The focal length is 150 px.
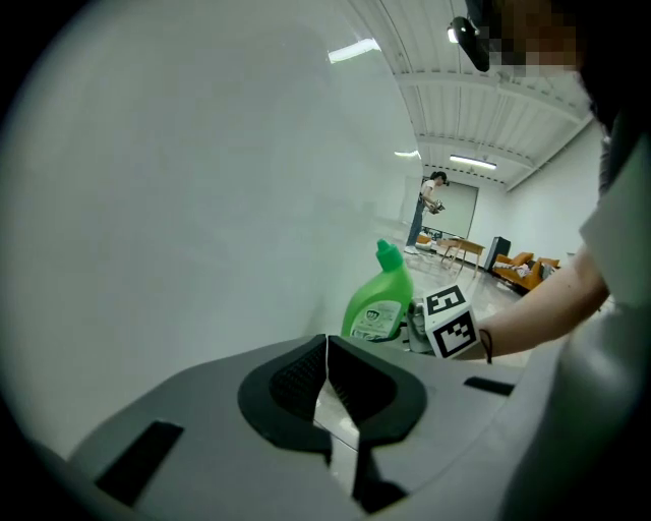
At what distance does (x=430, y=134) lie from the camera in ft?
8.83

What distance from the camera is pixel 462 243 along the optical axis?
5.801ft
